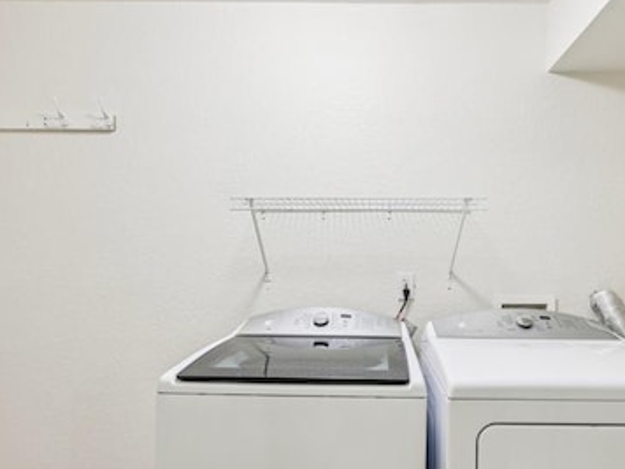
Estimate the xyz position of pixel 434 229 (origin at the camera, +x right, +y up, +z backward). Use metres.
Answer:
(0.53, 0.02, -2.19)

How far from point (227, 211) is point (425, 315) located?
38.2 inches

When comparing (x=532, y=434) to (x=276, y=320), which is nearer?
(x=532, y=434)

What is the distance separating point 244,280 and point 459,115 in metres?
1.17

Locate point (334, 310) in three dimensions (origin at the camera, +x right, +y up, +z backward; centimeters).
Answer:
(10, -31, -209)

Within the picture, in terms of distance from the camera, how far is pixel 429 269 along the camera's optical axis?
2.18 metres

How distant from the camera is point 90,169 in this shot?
94.4 inches

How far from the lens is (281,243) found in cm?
228

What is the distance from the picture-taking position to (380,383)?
133 cm

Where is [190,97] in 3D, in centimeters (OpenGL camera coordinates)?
(-51, 58, -237)

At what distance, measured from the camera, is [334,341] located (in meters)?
1.89

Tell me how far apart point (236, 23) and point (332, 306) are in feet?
4.23

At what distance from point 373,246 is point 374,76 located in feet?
2.41

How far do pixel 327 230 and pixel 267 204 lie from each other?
0.28 m

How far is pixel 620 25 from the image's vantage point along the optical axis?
1748 mm

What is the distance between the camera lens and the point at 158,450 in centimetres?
137

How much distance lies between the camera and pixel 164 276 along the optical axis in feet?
7.64

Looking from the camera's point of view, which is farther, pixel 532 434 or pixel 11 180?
pixel 11 180

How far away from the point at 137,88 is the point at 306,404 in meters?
1.68

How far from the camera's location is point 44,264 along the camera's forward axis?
240 centimetres

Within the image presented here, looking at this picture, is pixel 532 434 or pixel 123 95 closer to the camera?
pixel 532 434
